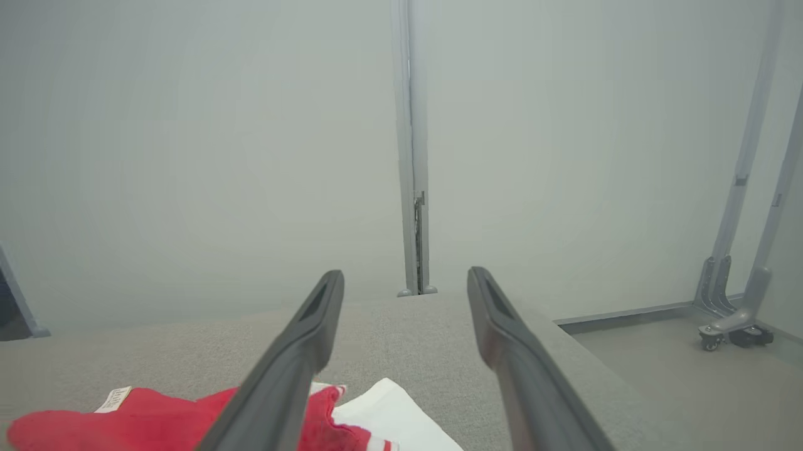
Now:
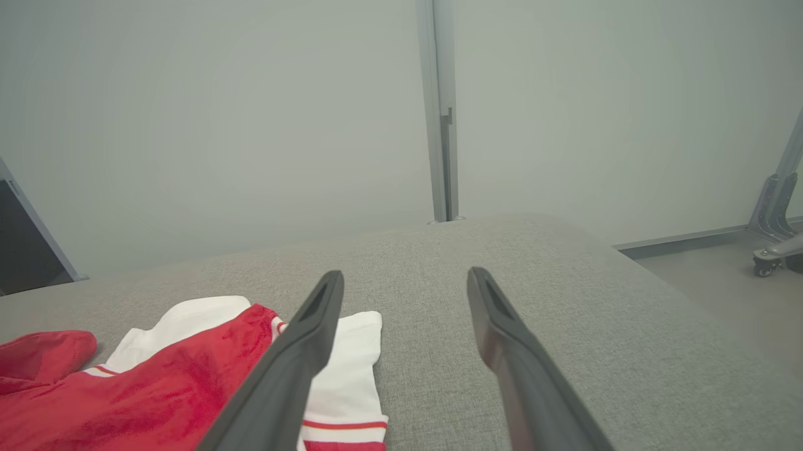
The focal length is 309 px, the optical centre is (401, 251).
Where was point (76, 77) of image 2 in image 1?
[76, 139]
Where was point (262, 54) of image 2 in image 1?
[257, 135]
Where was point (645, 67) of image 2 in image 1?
[589, 166]
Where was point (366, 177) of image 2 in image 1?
[343, 246]
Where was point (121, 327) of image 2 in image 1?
[88, 395]
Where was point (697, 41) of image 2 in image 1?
[631, 146]
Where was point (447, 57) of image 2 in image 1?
[421, 150]
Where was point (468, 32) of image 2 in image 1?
[440, 132]
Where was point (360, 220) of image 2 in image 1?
hidden
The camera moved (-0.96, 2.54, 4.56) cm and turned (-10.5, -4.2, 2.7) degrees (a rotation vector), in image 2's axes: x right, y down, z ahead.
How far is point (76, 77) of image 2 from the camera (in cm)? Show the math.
In image 1: (76, 139)
Lens distortion: too large to triangulate
Estimated depth ≈ 58.5 cm
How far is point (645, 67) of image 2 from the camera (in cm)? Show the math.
In image 1: (589, 166)
Lens distortion: too large to triangulate
Estimated depth ≈ 69.1 cm
